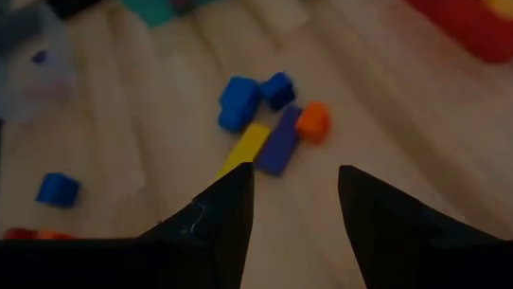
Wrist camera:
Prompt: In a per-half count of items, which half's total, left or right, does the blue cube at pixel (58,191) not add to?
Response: right

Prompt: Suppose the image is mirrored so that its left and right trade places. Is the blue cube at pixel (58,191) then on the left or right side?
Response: right

